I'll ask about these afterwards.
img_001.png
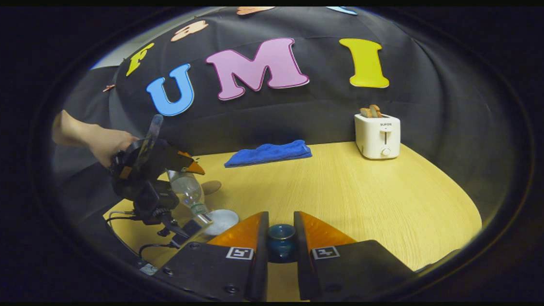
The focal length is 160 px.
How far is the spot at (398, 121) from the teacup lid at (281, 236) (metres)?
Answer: around 0.504 m
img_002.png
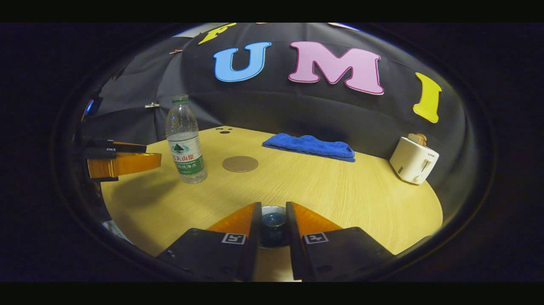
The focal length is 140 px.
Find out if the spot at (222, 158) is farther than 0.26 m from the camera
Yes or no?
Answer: yes
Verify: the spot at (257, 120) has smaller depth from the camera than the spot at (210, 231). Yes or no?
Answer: no
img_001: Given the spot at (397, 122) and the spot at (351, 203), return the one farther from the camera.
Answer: the spot at (397, 122)
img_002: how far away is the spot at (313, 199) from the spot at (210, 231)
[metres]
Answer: around 0.253 m
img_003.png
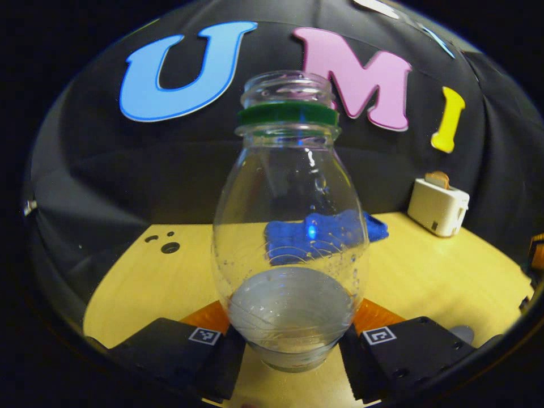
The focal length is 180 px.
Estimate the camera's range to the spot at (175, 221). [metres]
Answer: around 0.438 m
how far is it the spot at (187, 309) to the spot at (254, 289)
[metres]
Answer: around 0.221 m
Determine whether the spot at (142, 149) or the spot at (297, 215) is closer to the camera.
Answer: the spot at (297, 215)
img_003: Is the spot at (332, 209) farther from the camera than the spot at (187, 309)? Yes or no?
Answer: no
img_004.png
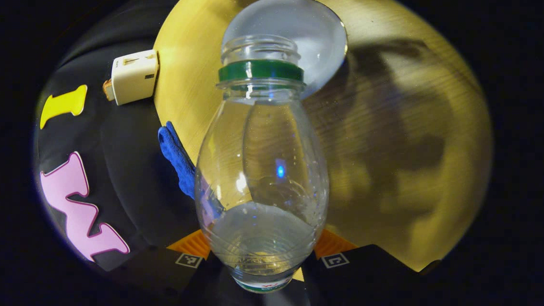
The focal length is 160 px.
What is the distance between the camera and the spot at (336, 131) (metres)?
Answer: around 0.129 m
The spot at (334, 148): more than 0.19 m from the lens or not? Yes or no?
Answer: no
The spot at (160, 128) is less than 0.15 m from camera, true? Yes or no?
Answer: no
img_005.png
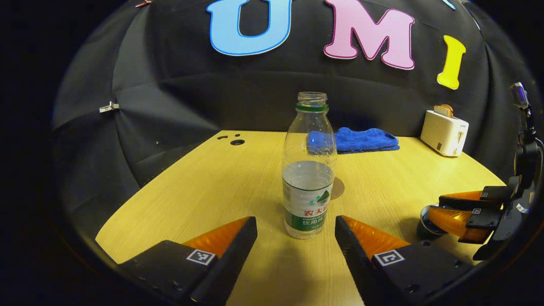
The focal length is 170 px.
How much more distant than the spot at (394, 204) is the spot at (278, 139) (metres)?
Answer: around 0.321 m
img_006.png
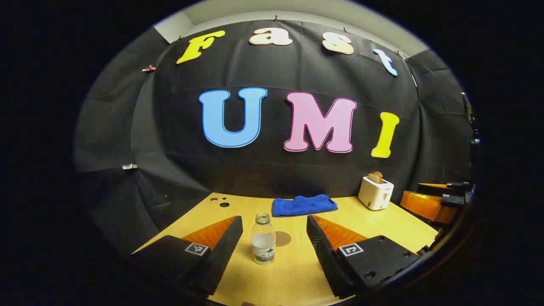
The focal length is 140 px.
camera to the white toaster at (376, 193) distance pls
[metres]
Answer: around 0.516 m
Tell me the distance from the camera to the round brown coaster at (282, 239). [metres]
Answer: around 0.412 m
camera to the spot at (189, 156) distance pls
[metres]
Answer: around 0.643 m
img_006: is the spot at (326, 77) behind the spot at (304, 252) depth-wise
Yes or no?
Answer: yes
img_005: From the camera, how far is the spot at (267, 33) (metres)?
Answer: around 0.403 m
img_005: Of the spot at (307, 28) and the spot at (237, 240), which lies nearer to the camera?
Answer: the spot at (237, 240)
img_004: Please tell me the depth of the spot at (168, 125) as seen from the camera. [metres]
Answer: around 0.332 m
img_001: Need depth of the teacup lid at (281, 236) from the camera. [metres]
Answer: around 0.100 m
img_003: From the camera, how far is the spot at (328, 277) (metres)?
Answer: around 0.074 m
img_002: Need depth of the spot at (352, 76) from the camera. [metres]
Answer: around 0.381 m
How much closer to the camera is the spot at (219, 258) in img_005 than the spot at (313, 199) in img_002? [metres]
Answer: 0.192 m
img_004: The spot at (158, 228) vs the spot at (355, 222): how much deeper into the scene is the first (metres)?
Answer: around 0.144 m
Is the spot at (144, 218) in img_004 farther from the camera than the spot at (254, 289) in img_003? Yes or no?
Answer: yes
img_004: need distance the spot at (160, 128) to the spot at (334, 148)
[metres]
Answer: around 0.410 m
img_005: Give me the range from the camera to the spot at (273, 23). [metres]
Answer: around 0.381 m
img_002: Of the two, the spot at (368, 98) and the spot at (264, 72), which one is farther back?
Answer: the spot at (264, 72)
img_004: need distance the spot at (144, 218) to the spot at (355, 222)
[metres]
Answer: around 0.490 m
